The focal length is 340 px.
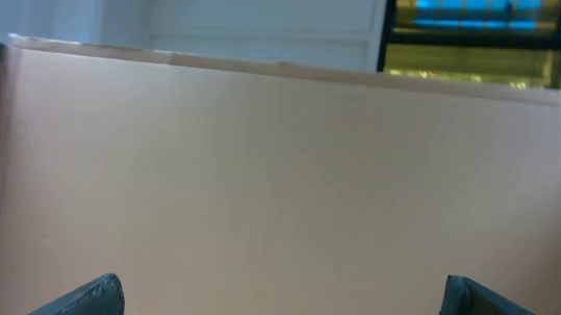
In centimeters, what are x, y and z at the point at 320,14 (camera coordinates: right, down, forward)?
(33.6, -121.8, 289.0)

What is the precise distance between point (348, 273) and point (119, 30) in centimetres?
335.8

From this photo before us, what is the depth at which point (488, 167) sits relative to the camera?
0.674 m

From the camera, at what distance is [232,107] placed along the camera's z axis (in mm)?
815

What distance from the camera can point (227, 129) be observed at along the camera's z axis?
81.5 centimetres

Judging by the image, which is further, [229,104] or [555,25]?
[555,25]

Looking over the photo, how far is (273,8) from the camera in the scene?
3.011 meters

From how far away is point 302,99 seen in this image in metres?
0.776

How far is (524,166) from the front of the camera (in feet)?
2.160

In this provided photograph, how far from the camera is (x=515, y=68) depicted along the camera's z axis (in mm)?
2373

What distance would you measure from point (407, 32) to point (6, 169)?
2579 mm

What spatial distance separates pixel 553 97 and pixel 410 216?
0.363 meters

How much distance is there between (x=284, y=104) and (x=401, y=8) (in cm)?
226.8

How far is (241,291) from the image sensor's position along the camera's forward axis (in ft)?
2.576

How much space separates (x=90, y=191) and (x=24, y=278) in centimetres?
31.2

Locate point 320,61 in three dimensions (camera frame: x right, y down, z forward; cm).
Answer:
(33.7, -81.2, 288.9)

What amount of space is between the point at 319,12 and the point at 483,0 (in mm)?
1238

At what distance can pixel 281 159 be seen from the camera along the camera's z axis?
78.0 cm

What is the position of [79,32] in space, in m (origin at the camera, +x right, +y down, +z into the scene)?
(-1.836, -1.141, 3.138)

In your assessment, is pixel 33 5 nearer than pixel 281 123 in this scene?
No

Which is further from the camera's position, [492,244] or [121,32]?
[121,32]

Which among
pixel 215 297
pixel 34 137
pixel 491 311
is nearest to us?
pixel 491 311

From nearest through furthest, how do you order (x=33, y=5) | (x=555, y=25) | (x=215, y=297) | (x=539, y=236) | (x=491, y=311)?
(x=491, y=311) < (x=539, y=236) < (x=215, y=297) < (x=555, y=25) < (x=33, y=5)
